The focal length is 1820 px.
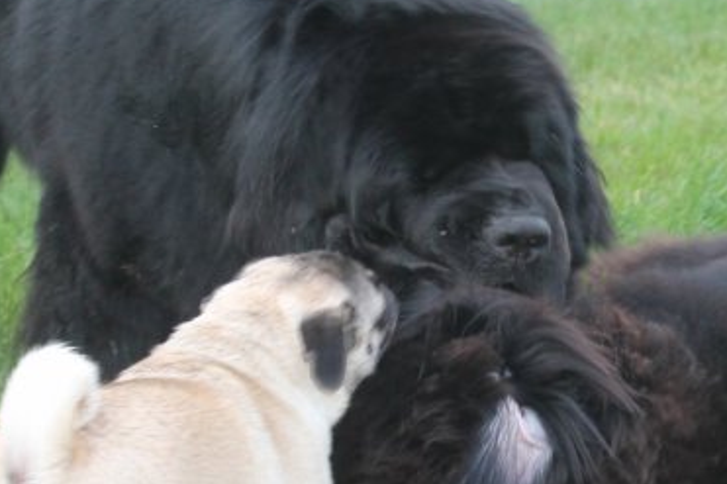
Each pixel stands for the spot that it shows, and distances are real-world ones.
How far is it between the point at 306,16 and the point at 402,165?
0.31 metres

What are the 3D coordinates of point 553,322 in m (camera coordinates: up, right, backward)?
(-0.12, 0.28, -2.71)

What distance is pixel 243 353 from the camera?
102 inches

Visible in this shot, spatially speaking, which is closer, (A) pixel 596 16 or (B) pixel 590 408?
(B) pixel 590 408

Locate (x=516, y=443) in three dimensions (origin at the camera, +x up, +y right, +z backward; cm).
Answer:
(-29, 22, -260)

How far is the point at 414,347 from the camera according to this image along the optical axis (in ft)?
8.95

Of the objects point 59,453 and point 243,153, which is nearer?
point 59,453

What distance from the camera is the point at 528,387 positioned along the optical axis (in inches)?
106

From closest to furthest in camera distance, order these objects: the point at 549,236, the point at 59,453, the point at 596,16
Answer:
the point at 59,453, the point at 549,236, the point at 596,16

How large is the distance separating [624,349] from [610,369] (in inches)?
4.4

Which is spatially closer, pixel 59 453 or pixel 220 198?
pixel 59 453

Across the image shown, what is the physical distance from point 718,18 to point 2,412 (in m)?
5.75

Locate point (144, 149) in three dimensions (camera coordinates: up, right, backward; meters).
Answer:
(0.15, -0.36, -3.04)

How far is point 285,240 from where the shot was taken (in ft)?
9.21

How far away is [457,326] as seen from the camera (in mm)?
2719

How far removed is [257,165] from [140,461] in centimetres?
60

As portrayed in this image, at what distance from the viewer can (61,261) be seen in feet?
11.1

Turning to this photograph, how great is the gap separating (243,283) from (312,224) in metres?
0.19

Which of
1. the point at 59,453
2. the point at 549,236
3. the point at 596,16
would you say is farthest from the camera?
the point at 596,16

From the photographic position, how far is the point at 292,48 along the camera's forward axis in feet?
9.11

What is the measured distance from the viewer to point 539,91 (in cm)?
273

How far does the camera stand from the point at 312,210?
9.07 feet

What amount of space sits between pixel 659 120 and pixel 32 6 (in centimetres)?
282
